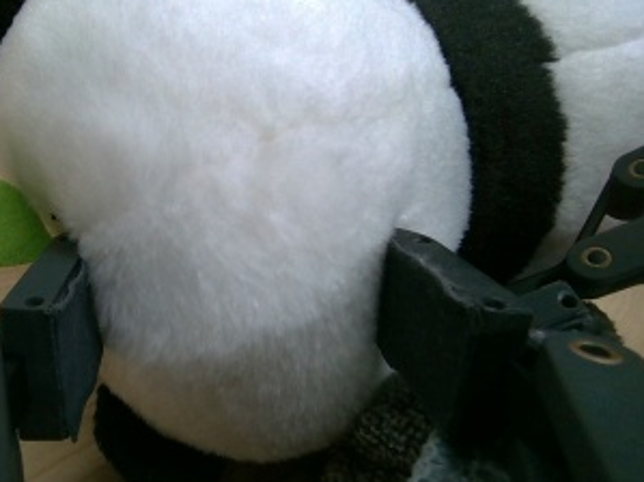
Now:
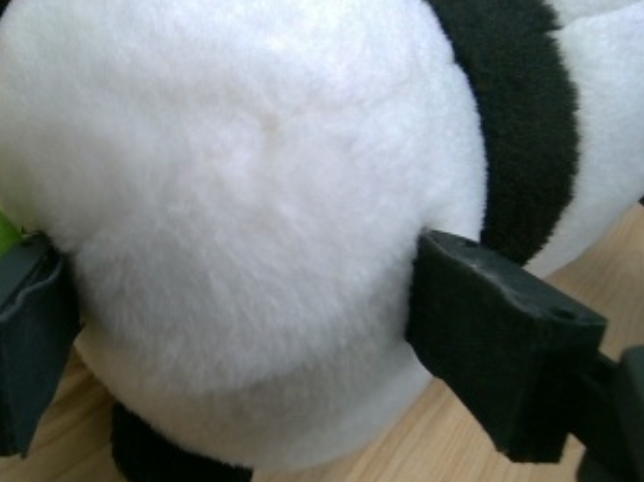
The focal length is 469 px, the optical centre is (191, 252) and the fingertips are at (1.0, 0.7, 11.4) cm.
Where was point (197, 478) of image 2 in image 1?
[169, 463]
